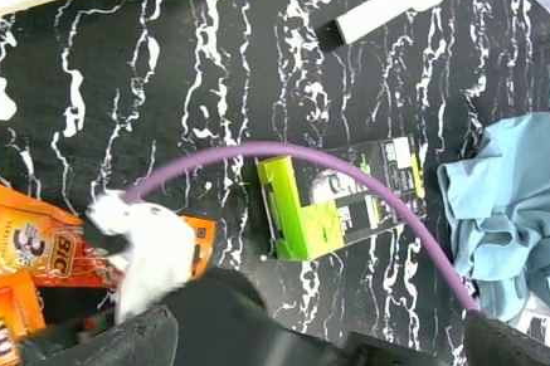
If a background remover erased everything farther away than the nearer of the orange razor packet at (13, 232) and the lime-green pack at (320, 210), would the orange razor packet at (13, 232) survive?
yes
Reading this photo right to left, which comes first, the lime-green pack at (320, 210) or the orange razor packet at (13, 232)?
the lime-green pack
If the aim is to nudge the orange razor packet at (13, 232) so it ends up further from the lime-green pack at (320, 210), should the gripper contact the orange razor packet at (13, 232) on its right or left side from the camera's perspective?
right
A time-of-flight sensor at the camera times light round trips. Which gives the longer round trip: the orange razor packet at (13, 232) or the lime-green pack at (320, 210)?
the lime-green pack
